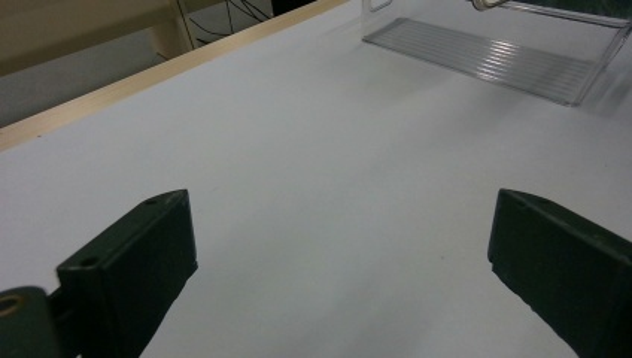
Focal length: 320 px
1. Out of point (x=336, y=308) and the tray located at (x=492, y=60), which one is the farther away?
The tray located at (x=492, y=60) is more distant.
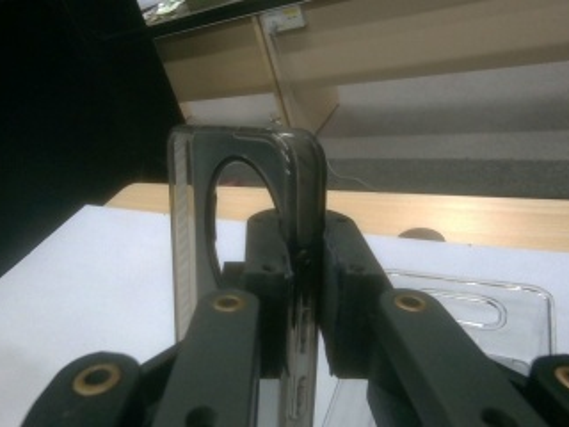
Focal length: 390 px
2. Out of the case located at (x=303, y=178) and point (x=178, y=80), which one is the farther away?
Point (x=178, y=80) is more distant.
